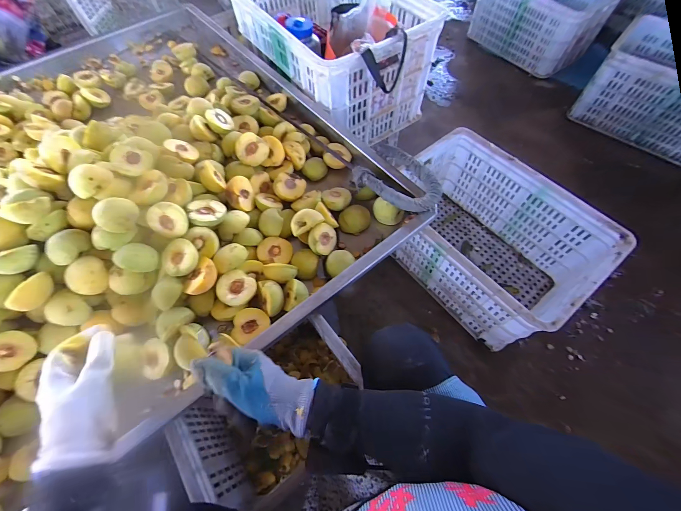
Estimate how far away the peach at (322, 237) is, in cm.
53.5
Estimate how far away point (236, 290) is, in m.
0.47
